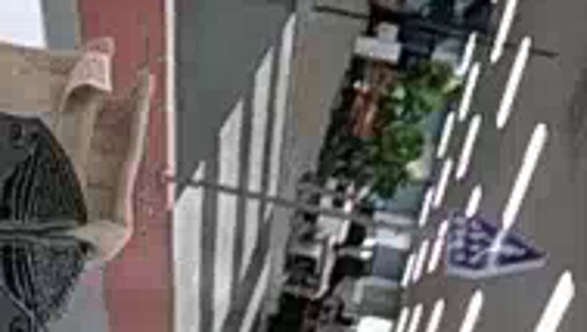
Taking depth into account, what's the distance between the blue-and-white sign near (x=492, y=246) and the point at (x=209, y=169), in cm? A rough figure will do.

216 centimetres

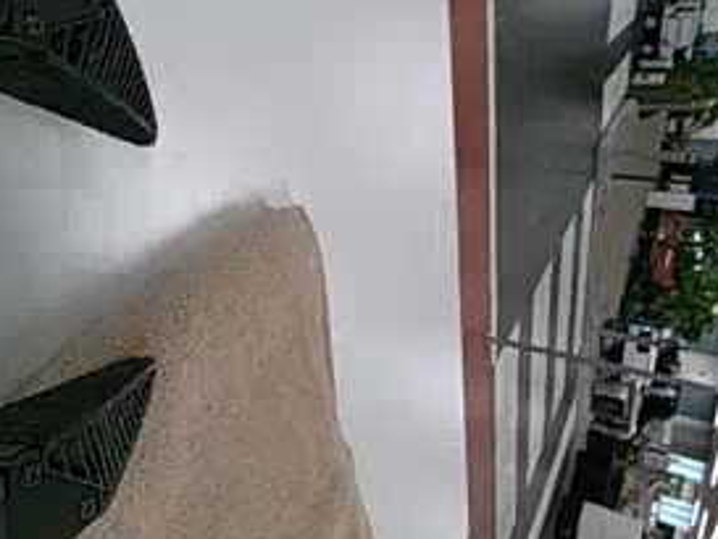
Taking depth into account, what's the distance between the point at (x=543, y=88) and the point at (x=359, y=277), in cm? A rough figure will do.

407 centimetres

